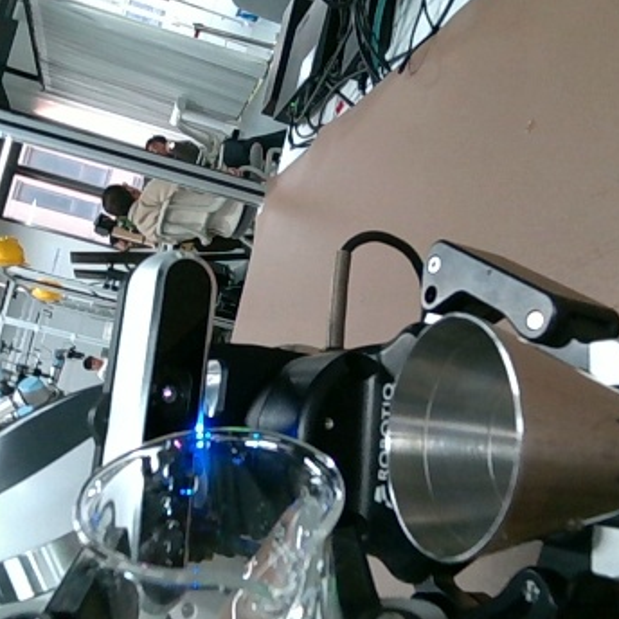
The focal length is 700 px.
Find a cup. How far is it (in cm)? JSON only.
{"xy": [206, 526], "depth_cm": 16.7}
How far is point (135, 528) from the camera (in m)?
0.161
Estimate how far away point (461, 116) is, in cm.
60.9
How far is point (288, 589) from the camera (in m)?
0.130
